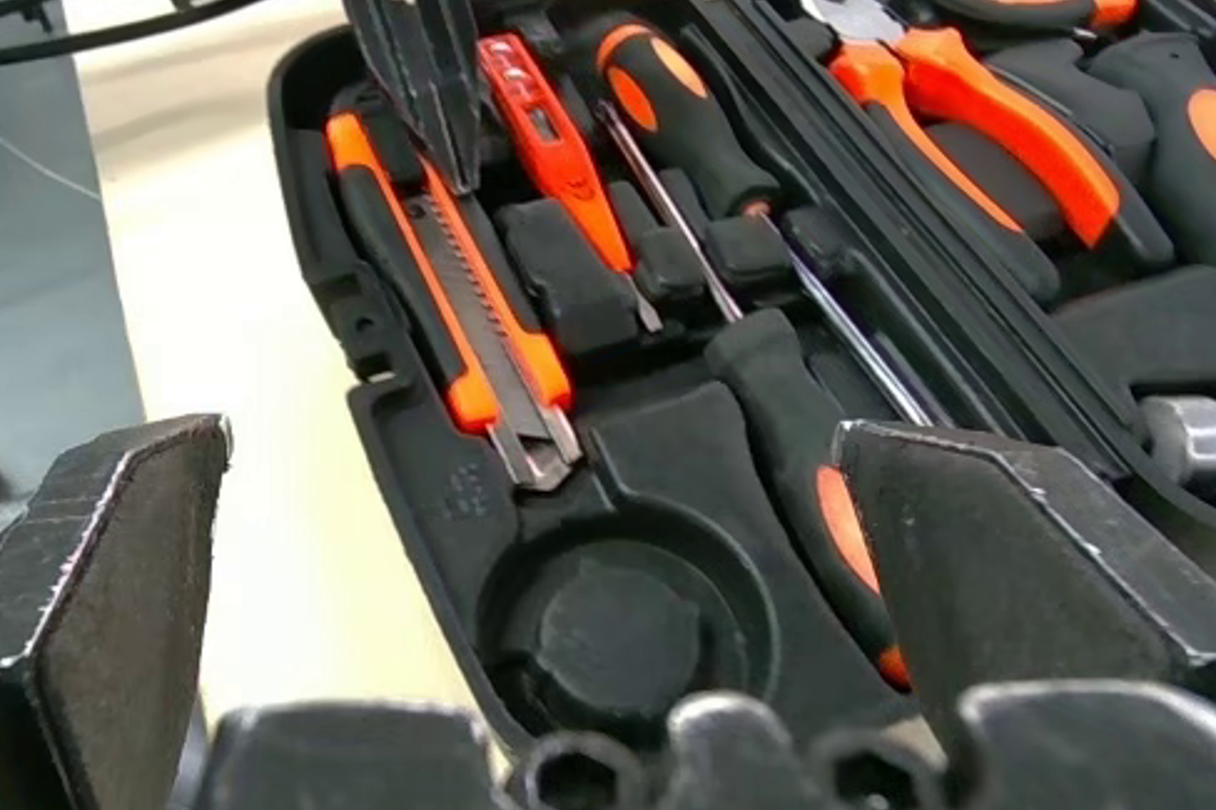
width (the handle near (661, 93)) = 22 mm
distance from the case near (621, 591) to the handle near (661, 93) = 153 mm
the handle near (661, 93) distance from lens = 282 mm
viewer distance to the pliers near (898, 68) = 277 mm
